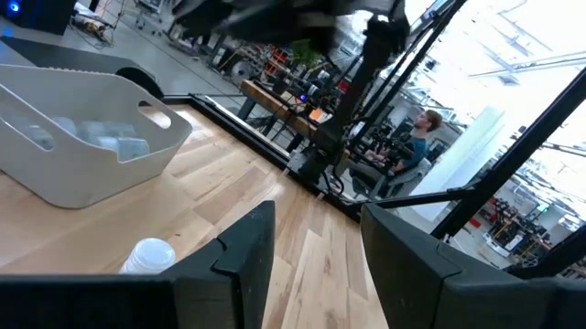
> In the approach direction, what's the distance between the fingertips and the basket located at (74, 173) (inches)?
6.0 in.
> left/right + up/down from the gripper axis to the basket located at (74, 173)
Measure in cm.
You'd move 21.2 cm left and 4.1 cm down.
